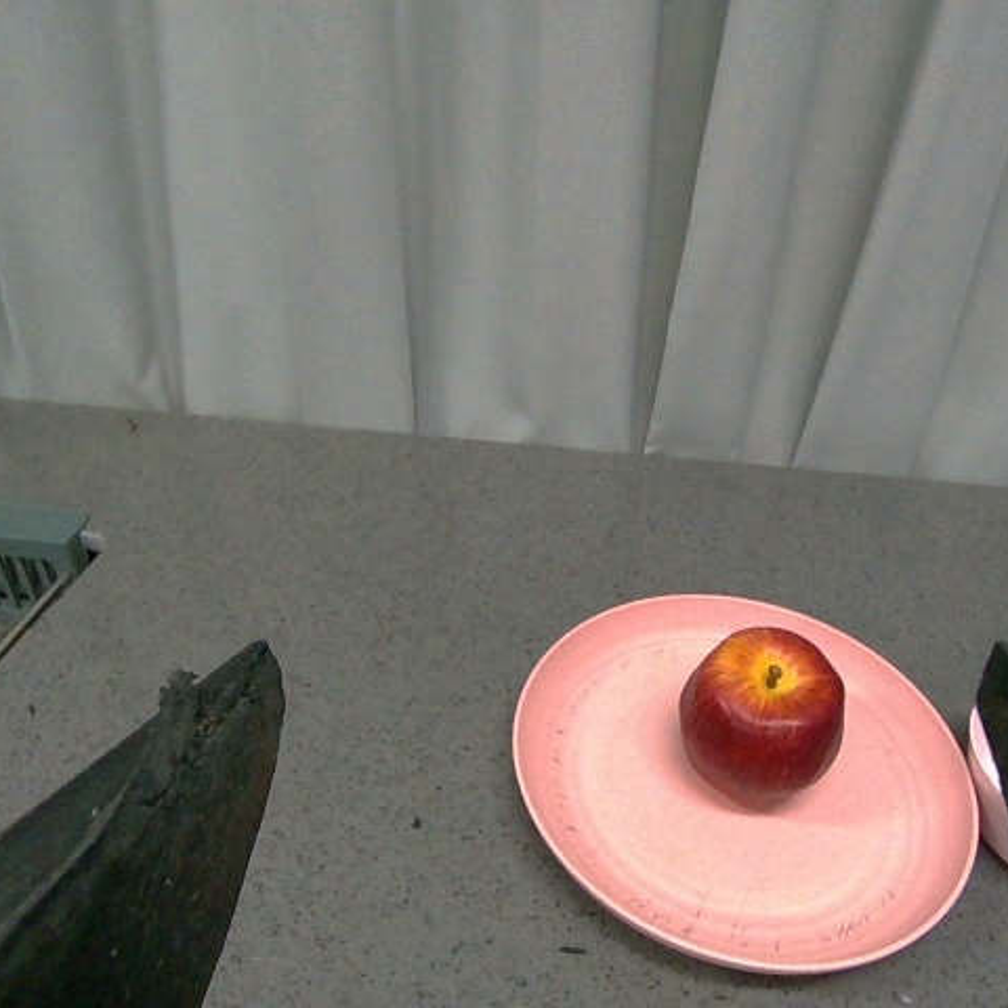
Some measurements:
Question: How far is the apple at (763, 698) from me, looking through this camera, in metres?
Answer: 0.388 m

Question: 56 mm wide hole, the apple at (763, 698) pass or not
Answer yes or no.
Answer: no

